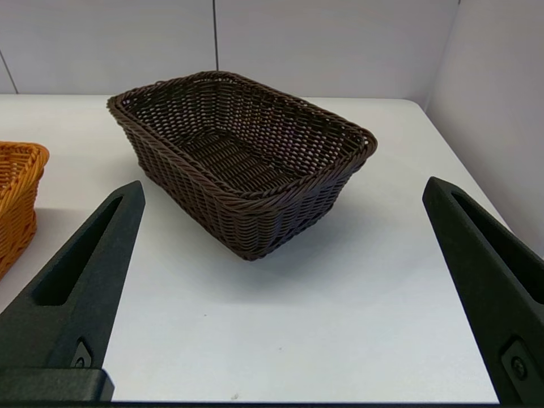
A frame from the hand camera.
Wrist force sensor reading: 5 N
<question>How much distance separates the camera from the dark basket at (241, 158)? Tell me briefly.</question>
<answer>Depth: 515 mm.</answer>
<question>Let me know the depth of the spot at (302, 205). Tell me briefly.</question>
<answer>351 mm or so.</answer>
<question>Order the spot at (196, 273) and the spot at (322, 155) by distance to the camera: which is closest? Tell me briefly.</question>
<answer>The spot at (196, 273).</answer>
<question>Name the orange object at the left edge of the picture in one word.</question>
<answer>Basket</answer>
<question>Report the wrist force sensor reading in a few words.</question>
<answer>5 N</answer>
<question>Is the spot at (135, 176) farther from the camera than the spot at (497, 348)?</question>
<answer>Yes.</answer>
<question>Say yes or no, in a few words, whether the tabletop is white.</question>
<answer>Yes, it is white</answer>
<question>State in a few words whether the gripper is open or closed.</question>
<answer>It is open</answer>
